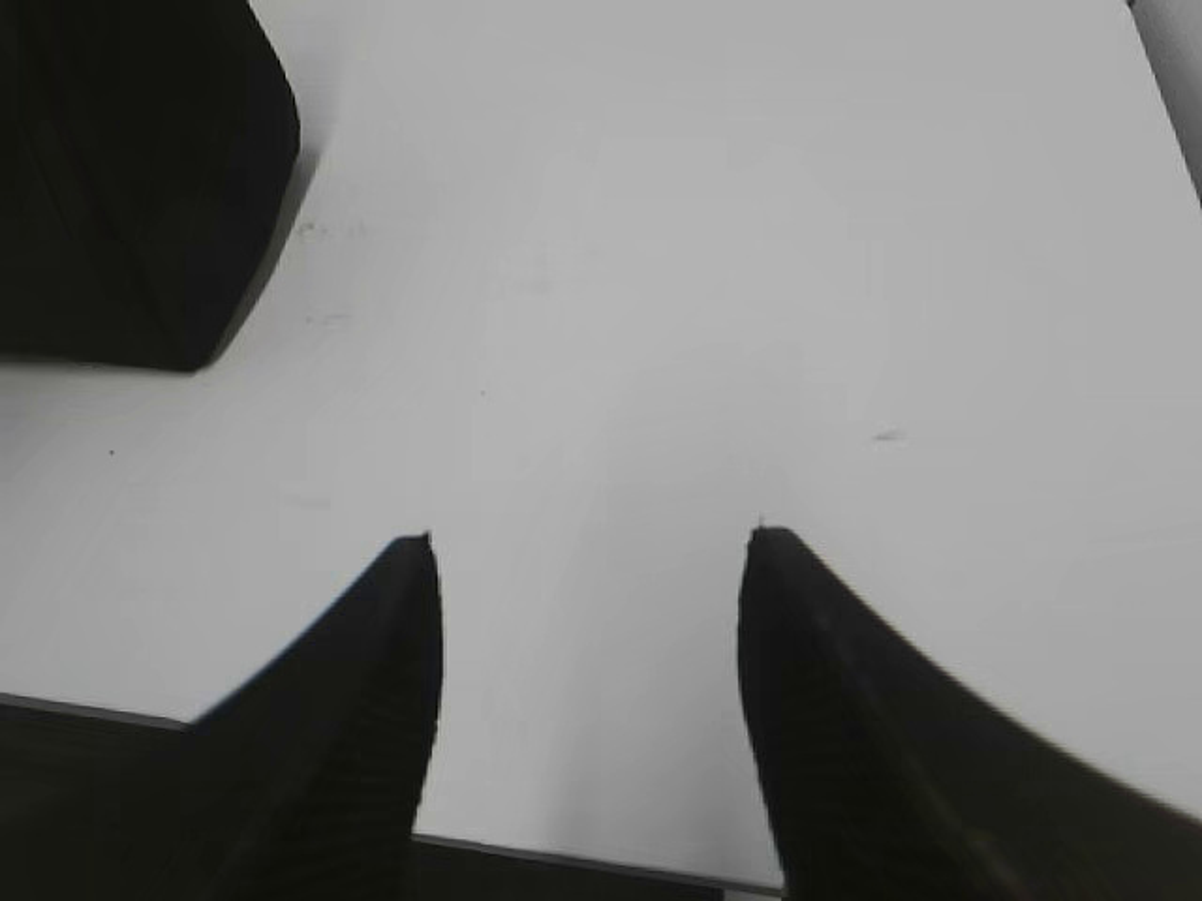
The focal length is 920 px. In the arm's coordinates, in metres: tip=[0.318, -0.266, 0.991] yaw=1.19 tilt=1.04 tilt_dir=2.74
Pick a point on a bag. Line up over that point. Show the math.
Bag: at (132, 167)
Spot straight below the gripper: (570, 878)
Offset right in the image ≈ -0.160 m
Offset up in the image ≈ 0.221 m
Image right, in the arm's axes = (cos(yaw), sin(yaw)) = (cos(1.19), sin(1.19)) = (0.372, 0.928)
Image up, in the arm's axes = (-sin(yaw), cos(yaw)) = (-0.928, 0.372)
Move = offset right × image right + offset up × image up = -0.160 × (0.372, 0.928) + 0.221 × (-0.928, 0.372) = (-0.265, -0.066) m
Goal = tip + move = (0.318, -0.266) + (-0.265, -0.066) = (0.053, -0.332) m
Distance to move = √((-0.265)² + (-0.066)²) = 0.273 m
Lined up before moving (within 0.02 m)? 0.273 ≥ 0.02, so no
